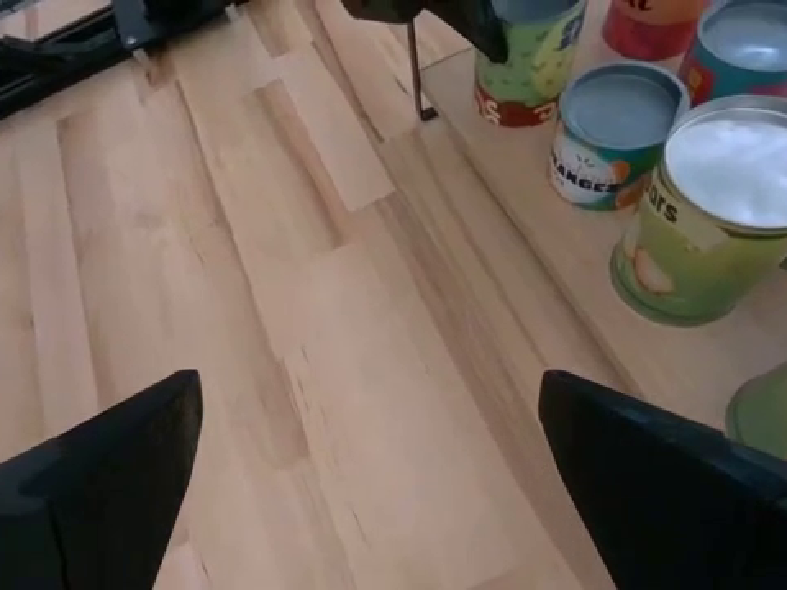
Q1. Should the operator aim the camera further left or right to frame the orange-labelled can at (614, 133) in the middle?
(1) right (2) left
A1. 1

Q2. If the yellow-green can at (727, 207) were shoved to the right across the picture, would it head toward the edge or the middle?
(1) the middle (2) the edge
A2. 2

